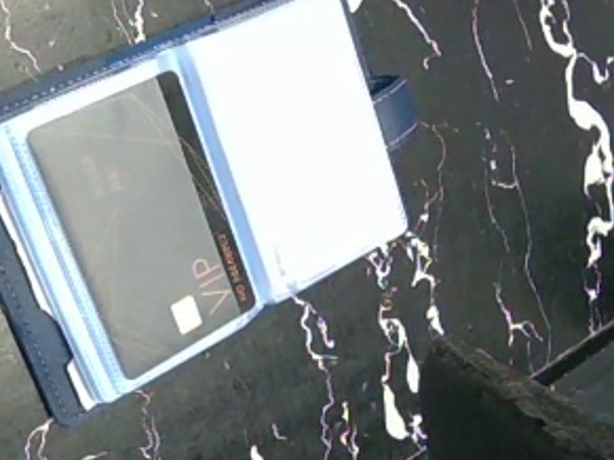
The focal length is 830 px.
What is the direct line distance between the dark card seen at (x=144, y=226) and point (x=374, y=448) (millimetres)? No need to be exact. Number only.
147
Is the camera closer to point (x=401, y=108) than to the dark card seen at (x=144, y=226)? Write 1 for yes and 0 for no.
0
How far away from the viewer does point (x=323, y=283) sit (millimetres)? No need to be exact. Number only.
318
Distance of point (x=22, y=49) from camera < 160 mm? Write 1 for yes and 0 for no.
0
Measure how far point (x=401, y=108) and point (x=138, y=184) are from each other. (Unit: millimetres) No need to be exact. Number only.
108
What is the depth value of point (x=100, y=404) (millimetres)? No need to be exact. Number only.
258
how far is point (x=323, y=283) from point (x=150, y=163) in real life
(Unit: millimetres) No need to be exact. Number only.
93
